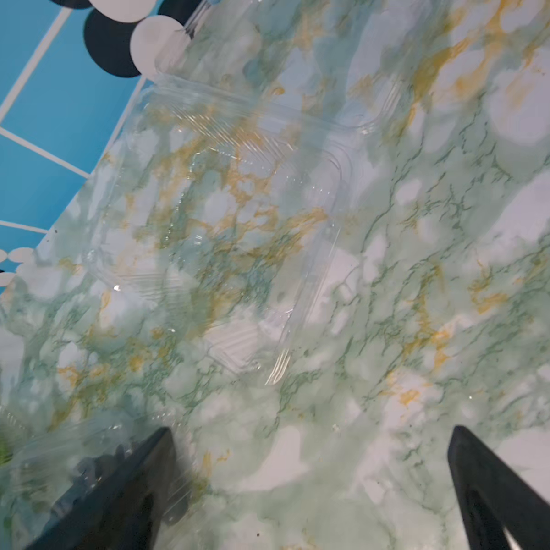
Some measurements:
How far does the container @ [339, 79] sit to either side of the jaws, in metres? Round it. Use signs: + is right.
+0.02
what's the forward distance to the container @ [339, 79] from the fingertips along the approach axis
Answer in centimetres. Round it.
19
